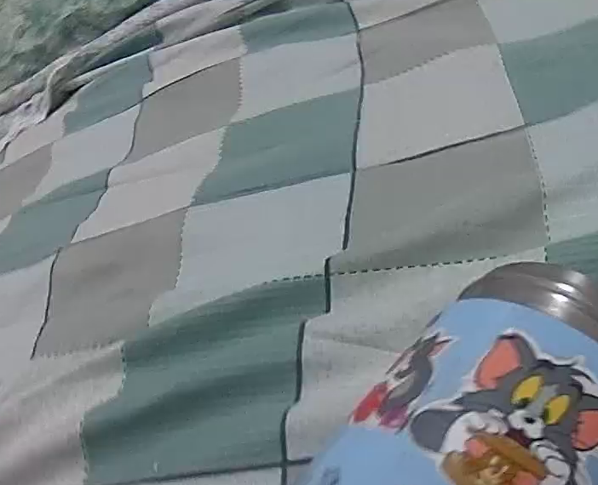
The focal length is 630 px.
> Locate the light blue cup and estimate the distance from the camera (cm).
(492, 480), 10.1 cm
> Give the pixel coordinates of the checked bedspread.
(365, 156)
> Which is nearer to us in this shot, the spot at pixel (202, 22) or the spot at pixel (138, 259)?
the spot at pixel (138, 259)
